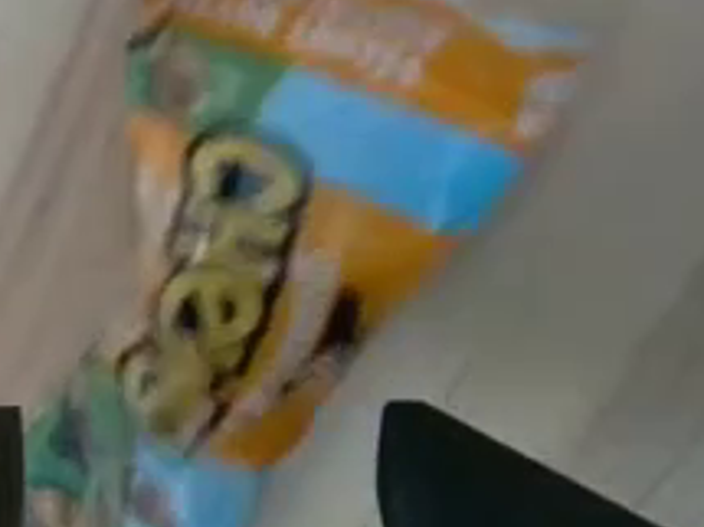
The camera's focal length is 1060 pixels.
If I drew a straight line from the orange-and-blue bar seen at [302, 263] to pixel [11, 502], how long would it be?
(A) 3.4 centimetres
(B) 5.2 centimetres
A

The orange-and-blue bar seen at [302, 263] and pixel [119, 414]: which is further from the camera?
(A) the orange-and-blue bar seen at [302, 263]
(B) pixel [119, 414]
B

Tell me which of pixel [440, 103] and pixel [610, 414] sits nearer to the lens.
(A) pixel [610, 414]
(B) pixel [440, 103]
B

